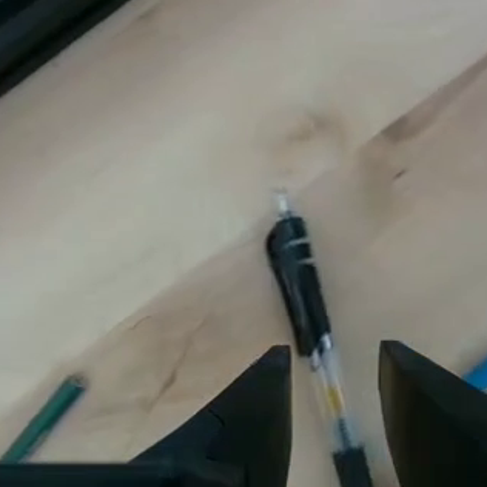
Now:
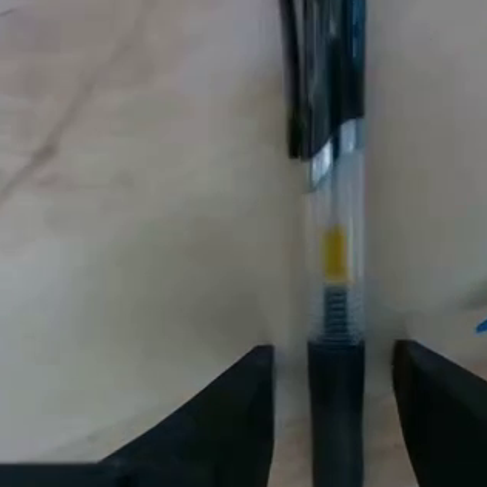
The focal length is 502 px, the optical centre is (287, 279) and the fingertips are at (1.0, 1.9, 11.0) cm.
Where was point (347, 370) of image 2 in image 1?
[357, 462]
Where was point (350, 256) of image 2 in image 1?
[342, 399]
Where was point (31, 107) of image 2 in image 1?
[161, 359]
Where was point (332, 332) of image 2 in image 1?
[344, 443]
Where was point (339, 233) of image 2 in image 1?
[333, 389]
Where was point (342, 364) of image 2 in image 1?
[354, 459]
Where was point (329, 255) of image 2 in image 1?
[331, 404]
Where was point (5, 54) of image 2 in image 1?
[145, 337]
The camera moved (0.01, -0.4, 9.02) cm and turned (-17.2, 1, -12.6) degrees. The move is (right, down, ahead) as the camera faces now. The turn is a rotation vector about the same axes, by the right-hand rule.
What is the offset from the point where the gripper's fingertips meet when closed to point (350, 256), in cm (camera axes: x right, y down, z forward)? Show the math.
Same point in image 1: (342, 399)
Lens distortion: small
Corrected for the turn = (342, 399) rotated by (17.2, -1, 12.6) degrees = (321, 255)
Disparity in x = 321 − 350 = -29 px
Pixels from centre = 321 − 287 = 34 px
Depth = (focal length × move right − pixels from centre × move ahead) / disparity = (502 × 0.01 − 34 × 9.02) / (-29) = (5.02 − 306.68) / (-29) = -301.66 / (-29) = 10.4 cm
Right of the camera = (x − centre x) × depth / focal length = (350 − 287) × 10.4 / 502 = 1.3 cm
Down from the camera = (y − centre y) × depth / focal length = (256 − 279) × 10.4 / 502 = -0.5 cm
Offset = (right, down, depth) − fingertips = (1.3, -0.5, 10.4) − (1.0, 1.9, 11.0) = (0.3, -2.4, -0.6) cm
Would the fingertips close on that exact spot? no
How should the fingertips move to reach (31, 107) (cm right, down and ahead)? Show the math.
Same point in image 1: (161, 359)
Lens distortion: small
Corrected for the turn = (161, 359) rotated by (17.2, -1, 12.6) degrees = (153, 178)
Disparity in x = 153 − 31 = 122 px
Pixels from centre = 153 − 287 = -134 px
Depth = (focal length × move right − pixels from centre × move ahead) / disparity = (502 × 0.01 − (-134) × 9.02) / 122 = (5.02 − (-1208.68)) / 122 = 1213.7 / 122 = 9.9 cm
Right of the camera = (x − centre x) × depth / focal length = (31 − 287) × 9.9 / 502 = -5.0 cm
Down from the camera = (y − centre y) × depth / focal length = (107 − 279) × 9.9 / 502 = -3.4 cm
Offset = (right, down, depth) − fingertips = (-5.0, -3.4, 9.9) − (1.0, 1.9, 11.0) = (-6.0, -5.3, -1.1) cm
Would the fingertips close on that exact spot? no
